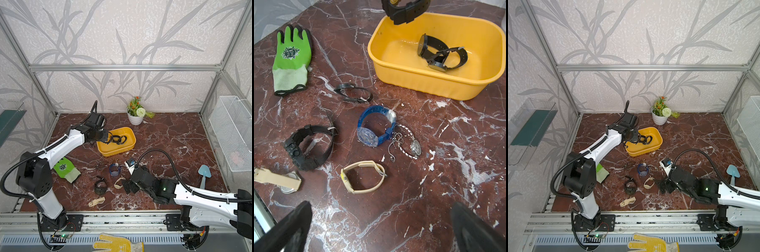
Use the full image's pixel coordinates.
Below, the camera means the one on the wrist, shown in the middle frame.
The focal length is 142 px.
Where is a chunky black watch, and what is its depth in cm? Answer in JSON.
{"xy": [404, 12], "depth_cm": 21.0}
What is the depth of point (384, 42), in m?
0.345
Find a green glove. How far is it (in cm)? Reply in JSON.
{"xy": [292, 58], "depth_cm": 37.2}
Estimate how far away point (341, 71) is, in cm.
35.4
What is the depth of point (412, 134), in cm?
26.0
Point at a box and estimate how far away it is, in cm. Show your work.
Position in the image: (434, 83)
Edge pixels: (373, 32), (505, 65)
Apparent size = √((505 − 373)² + (65 − 32)²) = 136 px
Physical size ≈ 24.8 cm
Distance from the camera = focal length × physical size / apparent size = 142 × 24.8 / 136 = 25.9 cm
